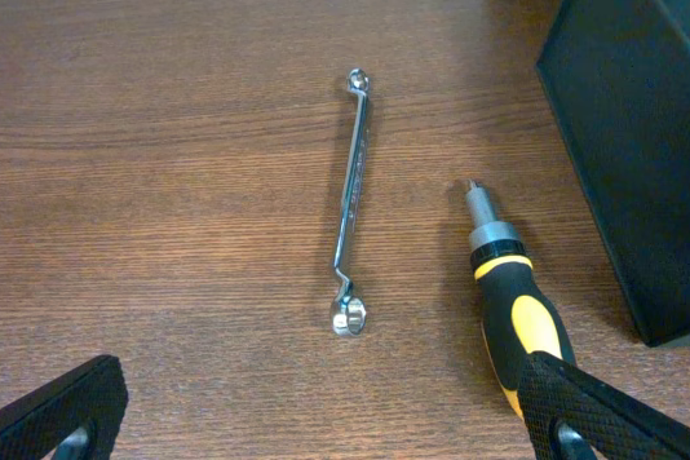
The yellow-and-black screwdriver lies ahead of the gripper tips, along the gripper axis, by 5.5cm.
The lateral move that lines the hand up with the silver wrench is 1.1cm to the right.
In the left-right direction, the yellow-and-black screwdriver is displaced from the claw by 7.6cm to the right.
